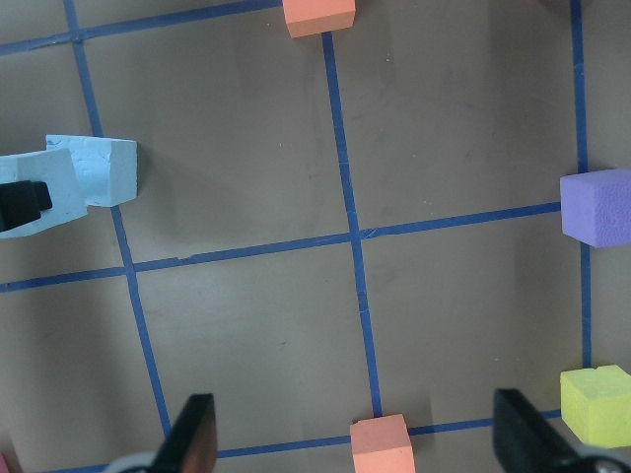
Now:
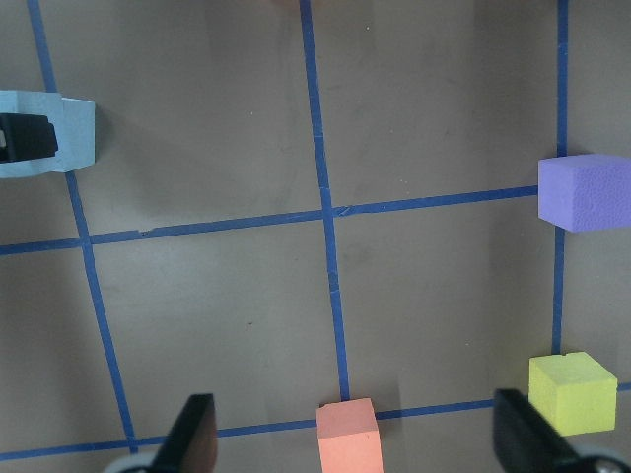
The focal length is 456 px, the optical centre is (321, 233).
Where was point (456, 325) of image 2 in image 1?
[485, 341]
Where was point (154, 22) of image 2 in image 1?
[188, 65]
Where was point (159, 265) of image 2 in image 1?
[197, 290]
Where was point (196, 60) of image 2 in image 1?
[228, 98]
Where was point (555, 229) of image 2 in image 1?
[580, 244]
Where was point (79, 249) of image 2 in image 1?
[124, 277]
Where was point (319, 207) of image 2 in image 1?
[347, 230]
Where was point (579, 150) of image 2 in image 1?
[600, 165]
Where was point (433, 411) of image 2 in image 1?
[465, 426]
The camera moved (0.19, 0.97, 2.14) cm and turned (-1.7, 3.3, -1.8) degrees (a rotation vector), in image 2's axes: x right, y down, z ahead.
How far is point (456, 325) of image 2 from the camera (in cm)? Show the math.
Match in image 1: (485, 341)
Lens distortion: small
Without the rotation = (485, 341) rotated by (1.7, -3.3, 1.8) degrees = (452, 330)
Parallax in y = 330 - 325 = 5 px, too small to triangulate
Estimated depth: about 49.6 cm
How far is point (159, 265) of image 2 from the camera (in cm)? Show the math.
Match in image 1: (197, 290)
Lens distortion: small
Without the rotation = (197, 290) rotated by (1.7, -3.3, 1.8) degrees = (167, 273)
Parallax in x = 167 - 159 = 8 px, too small to triangulate
Estimated depth: about 46.8 cm
